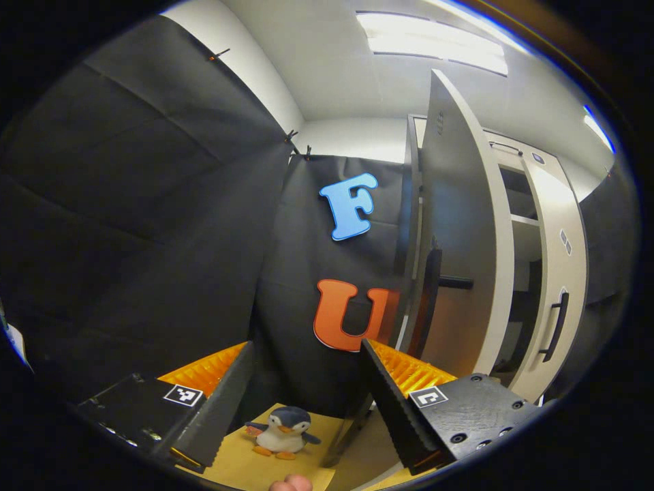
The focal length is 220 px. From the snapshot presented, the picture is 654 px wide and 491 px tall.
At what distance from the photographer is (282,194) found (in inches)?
38.97

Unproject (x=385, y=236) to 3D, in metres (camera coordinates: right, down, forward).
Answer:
(0.239, -0.039, 0.857)

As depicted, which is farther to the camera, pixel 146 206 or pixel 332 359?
pixel 332 359

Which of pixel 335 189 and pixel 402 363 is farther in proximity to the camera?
pixel 335 189

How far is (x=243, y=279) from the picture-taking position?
77.3cm

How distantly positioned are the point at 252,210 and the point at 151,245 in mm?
442

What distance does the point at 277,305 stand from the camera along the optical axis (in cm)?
82.8

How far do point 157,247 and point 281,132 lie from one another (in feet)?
2.74

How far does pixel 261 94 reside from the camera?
122.3cm

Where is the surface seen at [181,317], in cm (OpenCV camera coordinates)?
(-42.3, 24.0, 50.2)

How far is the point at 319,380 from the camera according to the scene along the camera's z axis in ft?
2.34

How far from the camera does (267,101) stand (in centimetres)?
131.1

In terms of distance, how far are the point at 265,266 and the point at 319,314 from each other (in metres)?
0.32

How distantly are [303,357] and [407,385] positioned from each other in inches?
31.66

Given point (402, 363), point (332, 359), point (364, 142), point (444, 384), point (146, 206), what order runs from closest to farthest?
1. point (444, 384)
2. point (402, 363)
3. point (146, 206)
4. point (332, 359)
5. point (364, 142)

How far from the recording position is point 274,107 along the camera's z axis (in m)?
1.41

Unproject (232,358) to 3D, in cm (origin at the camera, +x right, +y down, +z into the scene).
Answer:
(-6.0, 8.3, 11.3)

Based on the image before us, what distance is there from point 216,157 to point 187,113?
205 millimetres

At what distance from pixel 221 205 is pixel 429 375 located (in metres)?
0.72

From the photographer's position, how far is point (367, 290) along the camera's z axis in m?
0.80

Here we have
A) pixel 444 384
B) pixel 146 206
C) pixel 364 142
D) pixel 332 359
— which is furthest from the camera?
pixel 364 142

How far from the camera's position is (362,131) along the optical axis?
1.70 meters

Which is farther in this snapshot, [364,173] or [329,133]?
[329,133]
